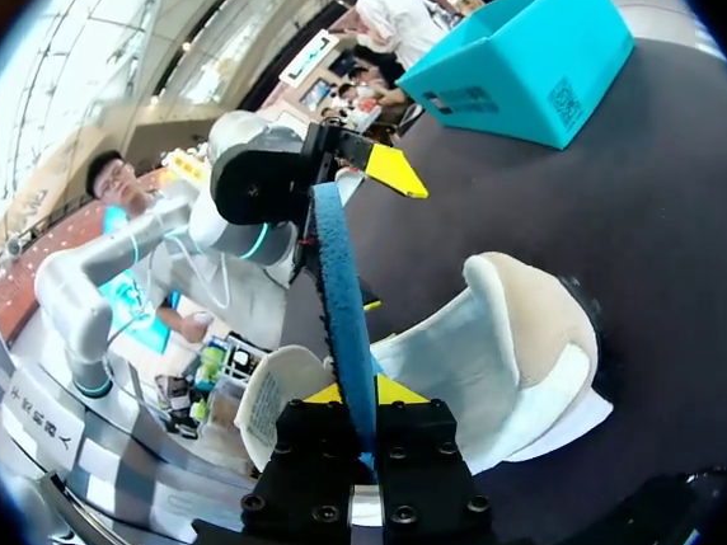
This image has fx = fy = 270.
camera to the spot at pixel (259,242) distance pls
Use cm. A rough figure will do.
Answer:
38
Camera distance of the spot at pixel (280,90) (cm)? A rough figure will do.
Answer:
526
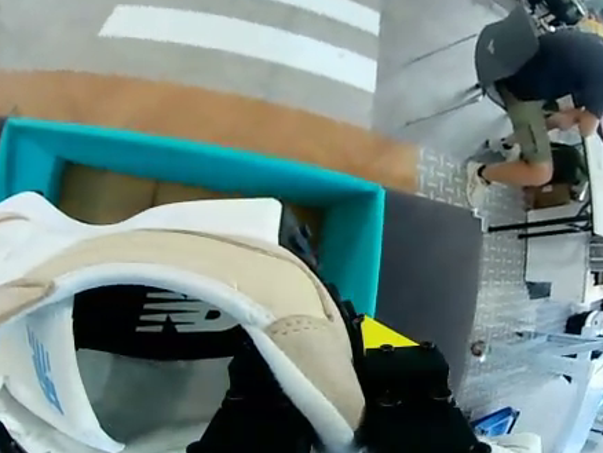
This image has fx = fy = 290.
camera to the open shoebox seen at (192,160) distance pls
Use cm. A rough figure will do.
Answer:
23
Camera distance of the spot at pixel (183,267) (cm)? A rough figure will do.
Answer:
7
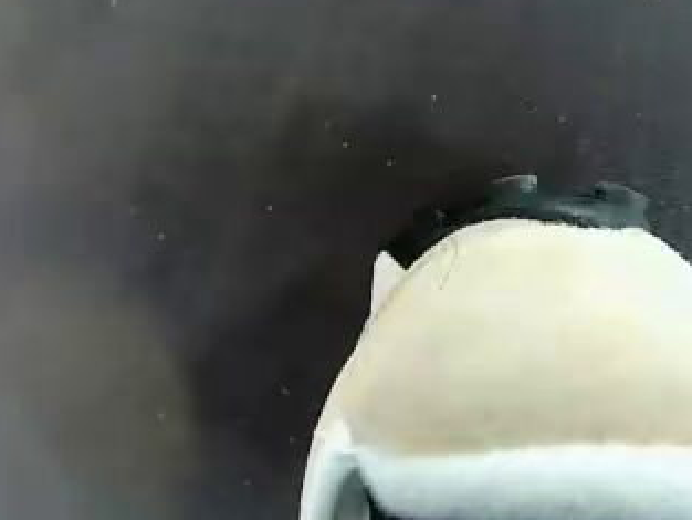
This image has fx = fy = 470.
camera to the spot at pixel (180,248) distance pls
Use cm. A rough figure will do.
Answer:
18
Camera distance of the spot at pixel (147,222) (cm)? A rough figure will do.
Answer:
18
